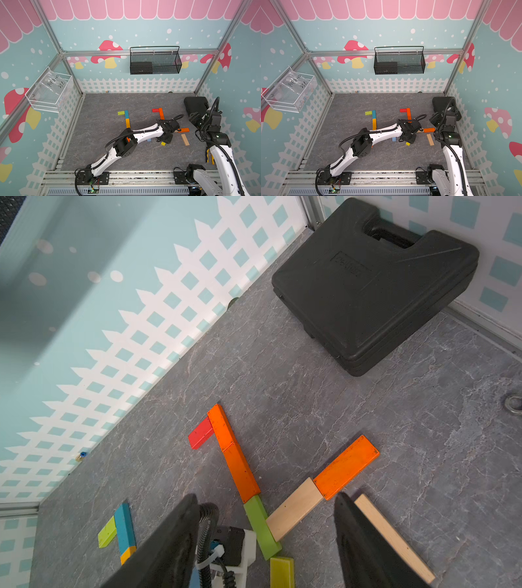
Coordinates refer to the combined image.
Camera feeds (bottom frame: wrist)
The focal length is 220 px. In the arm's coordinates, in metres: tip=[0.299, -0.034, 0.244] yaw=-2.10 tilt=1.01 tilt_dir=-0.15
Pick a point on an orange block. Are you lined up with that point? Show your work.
Orange block: pixel (346, 466)
Spot straight below the gripper: (359, 503)
Gap right in the picture ≈ -0.007 m
Gap up in the picture ≈ 0.040 m
Picture right, in the arm's axes = (cos(yaw), sin(yaw)) = (cos(-2.10), sin(-2.10)) = (-0.505, -0.863)
Picture up, in the arm's axes = (-sin(yaw), cos(yaw)) = (0.863, -0.505)
Move = gap right · picture right + gap up · picture up = -0.007 · (-0.505, -0.863) + 0.040 · (0.863, -0.505) = (0.038, -0.014) m
New position = tip + move = (0.299, -0.034) + (0.038, -0.014) = (0.337, -0.048) m
Length of the move = √(0.038² + (-0.014)²) = 0.040 m
Lined up (within 0.02 m)? 0.040 ≥ 0.02, so no
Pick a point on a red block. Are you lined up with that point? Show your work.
Red block: pixel (202, 435)
Spot straight below the gripper: (359, 503)
Gap right in the picture ≈ -0.275 m
Gap up in the picture ≈ 0.107 m
Picture right, in the arm's axes = (cos(yaw), sin(yaw)) = (cos(-2.10), sin(-2.10)) = (-0.505, -0.863)
Picture up, in the arm's axes = (-sin(yaw), cos(yaw)) = (0.863, -0.505)
Move = gap right · picture right + gap up · picture up = -0.275 · (-0.505, -0.863) + 0.107 · (0.863, -0.505) = (0.231, 0.183) m
New position = tip + move = (0.299, -0.034) + (0.231, 0.183) = (0.530, 0.149) m
Length of the move = √(0.231² + 0.183²) = 0.295 m
Lined up (within 0.02 m)? 0.295 ≥ 0.02, so no
